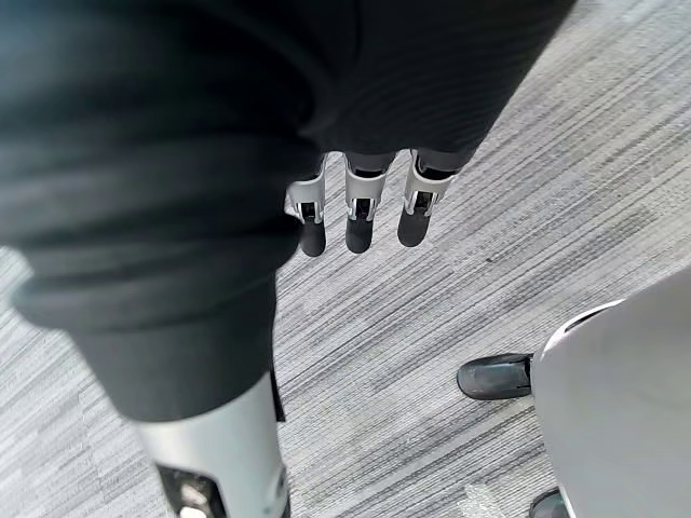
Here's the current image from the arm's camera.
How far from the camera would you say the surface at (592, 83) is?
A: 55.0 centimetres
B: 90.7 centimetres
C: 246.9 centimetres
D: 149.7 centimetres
A
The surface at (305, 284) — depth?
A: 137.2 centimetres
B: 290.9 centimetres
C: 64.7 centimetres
C
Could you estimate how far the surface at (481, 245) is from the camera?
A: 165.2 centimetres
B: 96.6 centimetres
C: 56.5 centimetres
C
